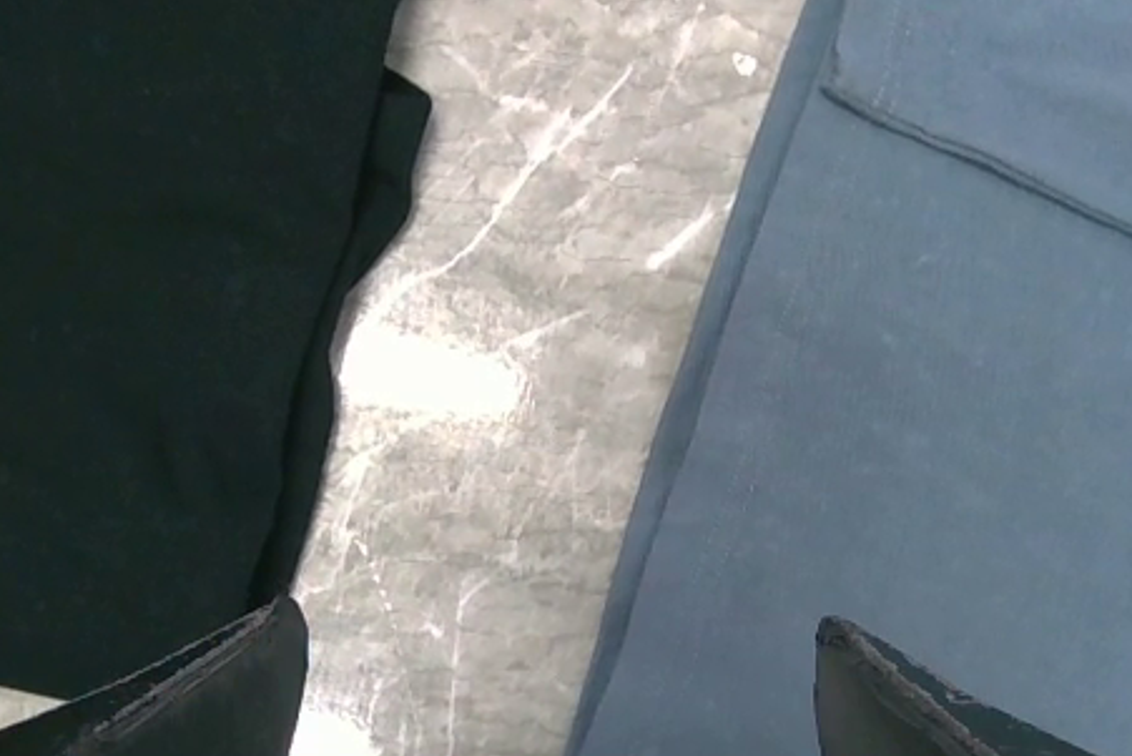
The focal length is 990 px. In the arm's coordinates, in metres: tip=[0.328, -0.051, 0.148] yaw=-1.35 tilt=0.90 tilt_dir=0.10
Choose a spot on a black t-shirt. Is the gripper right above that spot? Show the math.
Black t-shirt: pixel (48, 262)
Spot straight below the gripper: (510, 584)
Offset right in the image ≈ -0.117 m
Offset up in the image ≈ 0.081 m
Image right, in the arm's axes = (cos(yaw), sin(yaw)) = (cos(-1.35), sin(-1.35)) = (0.219, -0.976)
Image up, in the arm's axes = (-sin(yaw), cos(yaw)) = (0.976, 0.219)
Move = offset right * image right + offset up * image up = -0.117 * (0.219, -0.976) + 0.081 * (0.976, 0.219) = (0.053, 0.132) m
Goal = tip + move = (0.328, -0.051) + (0.053, 0.132) = (0.381, 0.081) m
Length of the move = sqrt(0.053^2 + 0.132^2) = 0.142 m
Lined up (within 0.02 m)? 0.142 >= 0.02, so no
